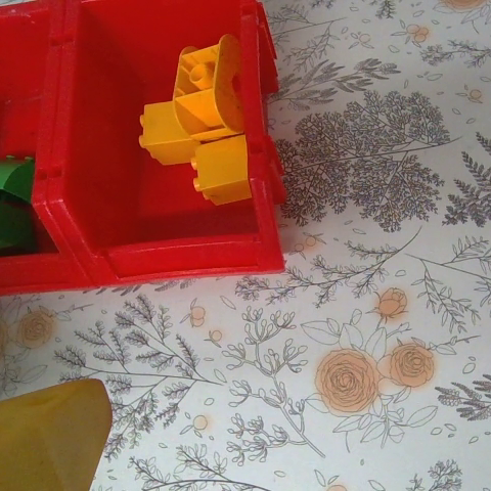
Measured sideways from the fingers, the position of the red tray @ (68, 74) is 5.5 inches left.
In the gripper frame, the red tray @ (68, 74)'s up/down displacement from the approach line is 2.5 inches up.
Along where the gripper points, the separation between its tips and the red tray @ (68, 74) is 7.3 inches.
